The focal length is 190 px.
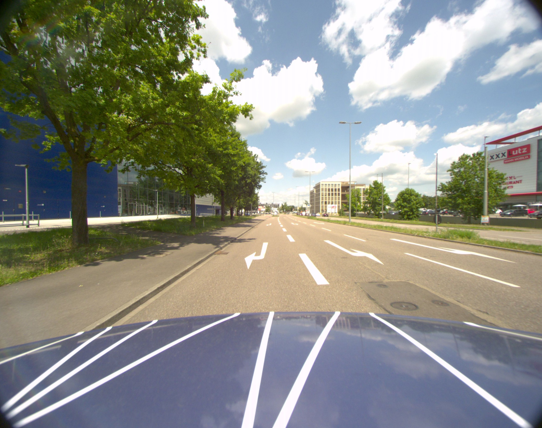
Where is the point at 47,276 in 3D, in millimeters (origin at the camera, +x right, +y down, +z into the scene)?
(-5546, 1536, 4846)

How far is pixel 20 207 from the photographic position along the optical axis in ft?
60.1

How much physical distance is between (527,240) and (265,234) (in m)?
16.7

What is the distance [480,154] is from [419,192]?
14172 millimetres

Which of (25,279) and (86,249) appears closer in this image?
(25,279)

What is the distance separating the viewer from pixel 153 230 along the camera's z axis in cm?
1415

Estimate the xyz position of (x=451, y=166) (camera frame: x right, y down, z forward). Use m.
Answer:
(26.45, -6.93, 28.32)

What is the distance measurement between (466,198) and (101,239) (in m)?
38.0

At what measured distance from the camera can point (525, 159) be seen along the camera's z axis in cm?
6622

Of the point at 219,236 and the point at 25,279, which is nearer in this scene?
the point at 25,279

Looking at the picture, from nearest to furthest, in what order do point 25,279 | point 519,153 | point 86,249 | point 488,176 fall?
point 25,279, point 86,249, point 488,176, point 519,153

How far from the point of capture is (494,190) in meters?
25.5

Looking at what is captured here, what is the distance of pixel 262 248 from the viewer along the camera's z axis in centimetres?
919

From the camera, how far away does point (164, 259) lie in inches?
272

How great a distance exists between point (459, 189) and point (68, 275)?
3935 centimetres

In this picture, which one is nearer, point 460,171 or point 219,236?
point 219,236

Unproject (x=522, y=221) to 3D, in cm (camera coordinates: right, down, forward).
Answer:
(3372, 100, 2583)

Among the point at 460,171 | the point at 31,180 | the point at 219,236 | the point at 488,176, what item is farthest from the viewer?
the point at 460,171

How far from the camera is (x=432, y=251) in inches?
299

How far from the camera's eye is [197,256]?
7474mm

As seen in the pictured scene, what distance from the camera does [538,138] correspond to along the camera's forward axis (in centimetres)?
6282

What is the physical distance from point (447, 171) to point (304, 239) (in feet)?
98.8

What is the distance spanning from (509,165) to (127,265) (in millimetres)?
113734
